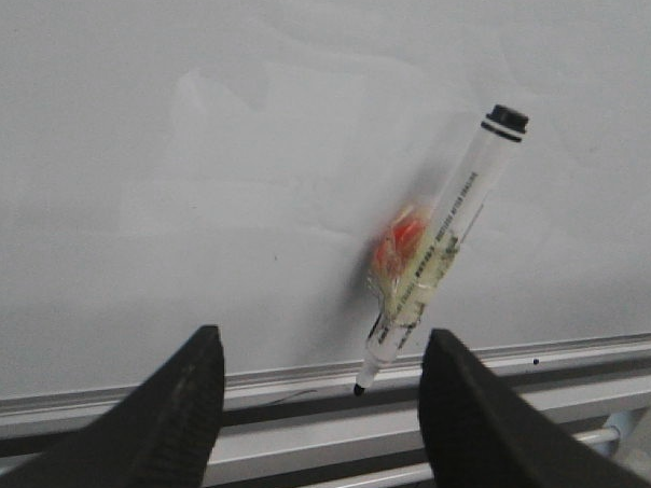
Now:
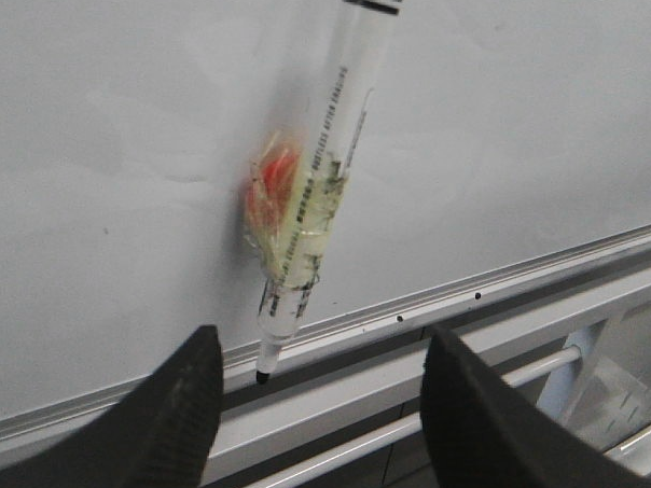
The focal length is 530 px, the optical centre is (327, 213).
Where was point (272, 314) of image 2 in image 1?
[380, 341]
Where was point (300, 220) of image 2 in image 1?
[417, 275]
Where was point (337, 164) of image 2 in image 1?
[455, 239]
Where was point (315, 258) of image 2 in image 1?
[422, 305]
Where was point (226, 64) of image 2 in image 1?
[393, 158]
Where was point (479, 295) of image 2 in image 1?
[536, 361]
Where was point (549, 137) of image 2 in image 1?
[620, 239]
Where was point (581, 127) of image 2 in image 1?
[649, 235]
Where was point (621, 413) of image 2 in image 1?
out of view
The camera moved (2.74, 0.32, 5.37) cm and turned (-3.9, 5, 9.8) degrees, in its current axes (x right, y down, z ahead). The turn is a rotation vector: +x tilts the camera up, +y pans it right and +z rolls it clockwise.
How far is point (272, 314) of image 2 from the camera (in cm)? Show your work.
Match in image 1: (380, 341)
Lens distortion: small
Corrected for the turn = (380, 341) rotated by (3.9, -5, -9.8) degrees = (351, 296)
Disparity in x = 351 − 272 = 79 px
Pixels from centre = 351 − 327 = 24 px
Depth = (focal length × move right − pixels from centre × move ahead) / disparity = (530 × 2.74 − 24 × 5.37) / 79 = (1452.2 − 128.88) / 79 = 1323.32 / 79 = 16.8 cm
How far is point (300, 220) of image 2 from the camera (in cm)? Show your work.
Match in image 1: (417, 275)
Lens distortion: small
Corrected for the turn = (417, 275) rotated by (3.9, -5, -9.8) degrees = (376, 226)
Disparity in x = 376 − 300 = 76 px
Pixels from centre = 376 − 327 = 49 px
Depth = (focal length × move right − pixels from centre × move ahead) / disparity = (530 × 2.74 − 49 × 5.37) / 76 = (1452.2 − 263.13) / 76 = 1189.07 / 76 = 15.6 cm
